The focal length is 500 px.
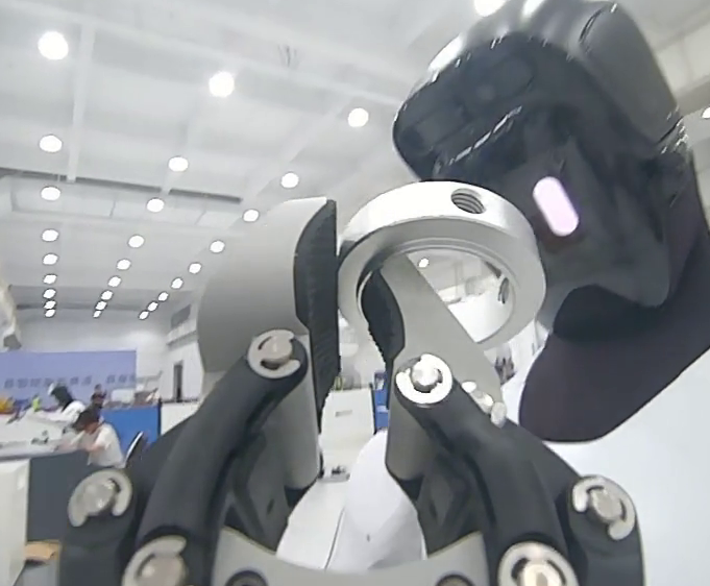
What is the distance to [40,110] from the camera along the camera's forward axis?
5.25 m

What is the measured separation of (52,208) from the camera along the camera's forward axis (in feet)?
22.14

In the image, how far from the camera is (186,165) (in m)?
6.30

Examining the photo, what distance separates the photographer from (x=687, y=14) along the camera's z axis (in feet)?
13.26

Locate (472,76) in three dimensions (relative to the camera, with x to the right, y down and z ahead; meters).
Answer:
(0.071, -0.130, 0.290)

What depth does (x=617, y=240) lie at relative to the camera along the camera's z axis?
0.31 metres

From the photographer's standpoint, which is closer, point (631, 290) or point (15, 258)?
point (631, 290)

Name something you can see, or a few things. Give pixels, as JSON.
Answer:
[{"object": "silver metal ring", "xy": [444, 262]}]

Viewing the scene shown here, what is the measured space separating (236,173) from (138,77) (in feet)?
6.21

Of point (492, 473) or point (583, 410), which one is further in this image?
point (583, 410)

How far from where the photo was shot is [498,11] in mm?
295

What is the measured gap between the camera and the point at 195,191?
7026mm

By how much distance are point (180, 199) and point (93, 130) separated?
1.71 m

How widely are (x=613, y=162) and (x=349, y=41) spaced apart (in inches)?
174.21

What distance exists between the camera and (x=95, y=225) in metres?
6.99

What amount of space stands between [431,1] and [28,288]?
20.985 feet

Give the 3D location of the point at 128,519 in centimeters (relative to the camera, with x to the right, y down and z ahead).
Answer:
(-3.2, 3.2, 7.2)

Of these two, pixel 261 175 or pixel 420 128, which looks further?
pixel 261 175
